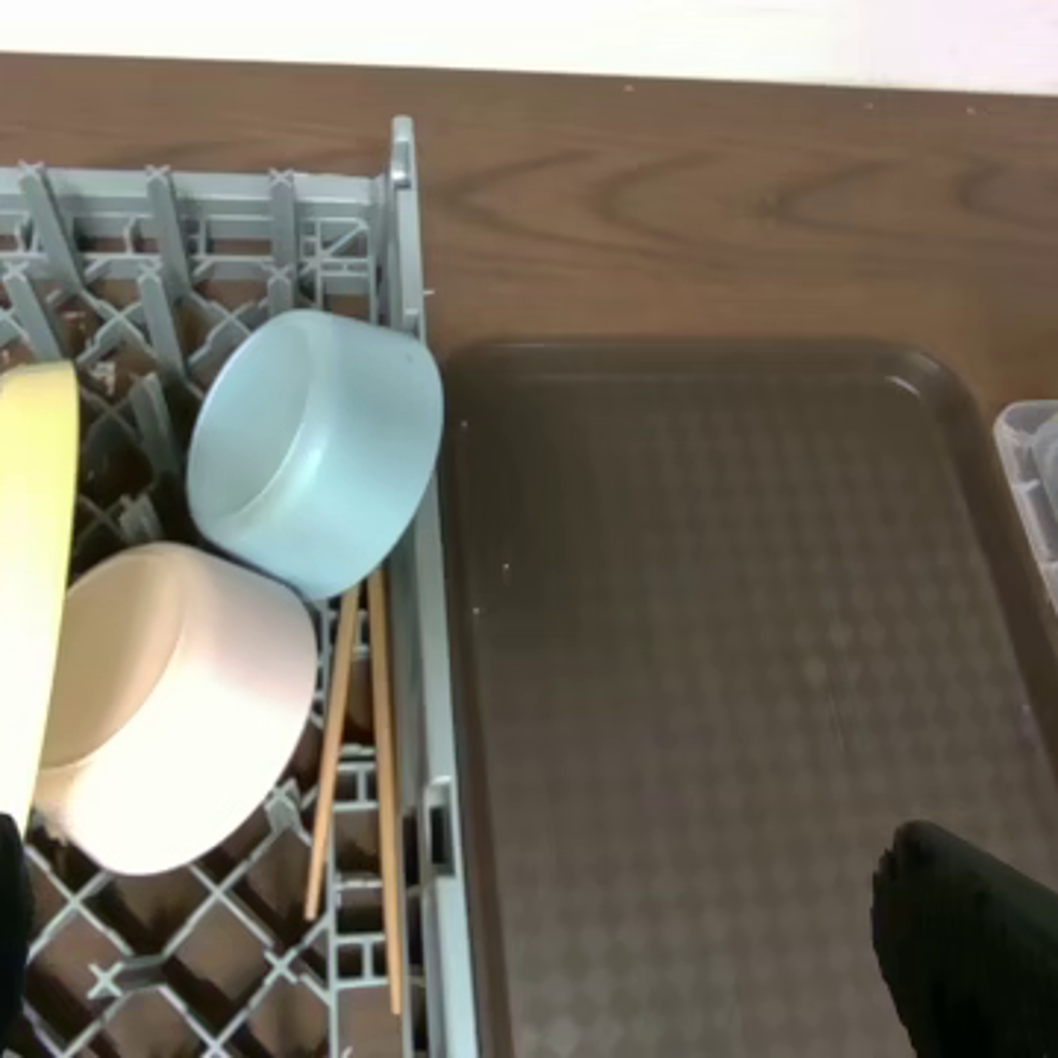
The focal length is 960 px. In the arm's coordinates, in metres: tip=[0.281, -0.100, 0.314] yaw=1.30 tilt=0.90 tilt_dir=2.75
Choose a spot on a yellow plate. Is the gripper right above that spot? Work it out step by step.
Yellow plate: at (1, 603)
Going straight down, the gripper lands at: (338, 945)
Gap right in the image ≈ -0.092 m
Gap up in the image ≈ 0.072 m
Image right, in the arm's axes = (cos(yaw), sin(yaw)) = (cos(1.30), sin(1.30)) = (0.267, 0.964)
Image up, in the arm's axes = (-sin(yaw), cos(yaw)) = (-0.964, 0.267)
Move = gap right × image right + gap up × image up = -0.092 × (0.267, 0.964) + 0.072 × (-0.964, 0.267) = (-0.094, -0.069) m
Goal = tip + move = (0.281, -0.100) + (-0.094, -0.069) = (0.187, -0.169) m
Distance to move = √((-0.094)² + (-0.069)²) = 0.117 m
Lined up (within 0.02 m)? 0.117 ≥ 0.02, so no
